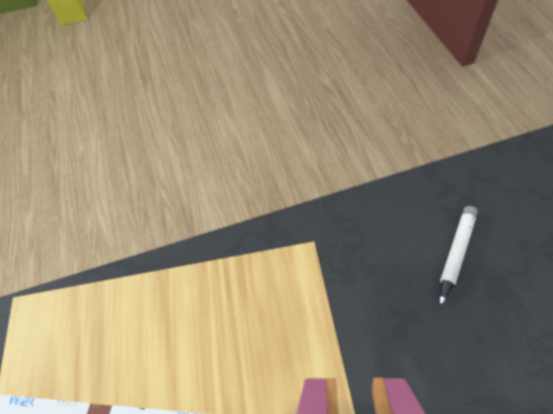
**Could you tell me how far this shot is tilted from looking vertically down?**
34°

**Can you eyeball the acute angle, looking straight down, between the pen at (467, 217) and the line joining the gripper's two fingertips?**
66°

